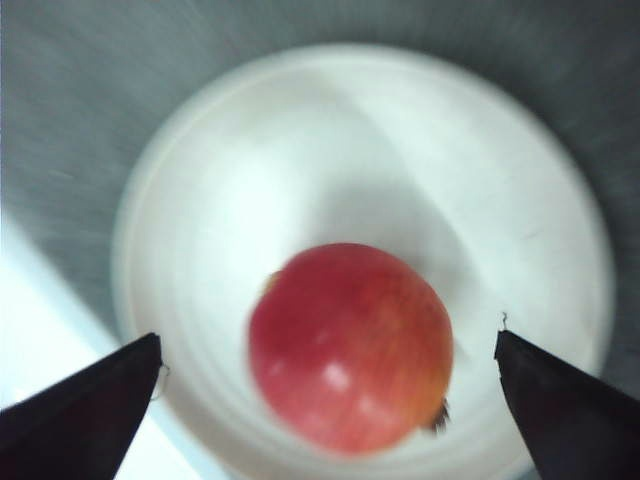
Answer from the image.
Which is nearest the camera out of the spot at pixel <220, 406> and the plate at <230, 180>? plate at <230, 180>
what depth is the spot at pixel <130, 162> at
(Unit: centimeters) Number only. 20.0
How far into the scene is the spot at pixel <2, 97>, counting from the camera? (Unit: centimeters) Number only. 20.3
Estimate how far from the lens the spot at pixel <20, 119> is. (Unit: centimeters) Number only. 20.5
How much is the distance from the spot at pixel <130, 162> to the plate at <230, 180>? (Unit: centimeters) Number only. 5.1
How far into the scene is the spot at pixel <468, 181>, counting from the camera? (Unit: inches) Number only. 6.7
